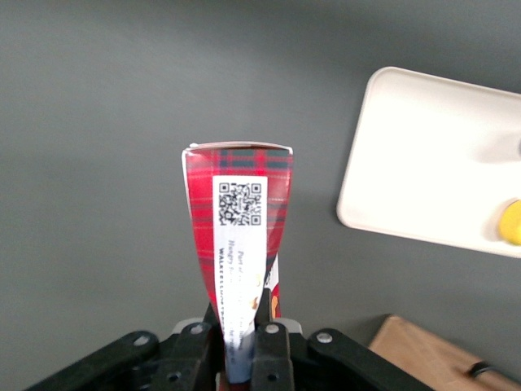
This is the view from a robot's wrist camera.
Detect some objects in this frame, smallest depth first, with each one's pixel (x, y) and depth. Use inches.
1. brown wooden board: [439, 363]; 17.8 in
2. white tray: [432, 159]; 20.9 in

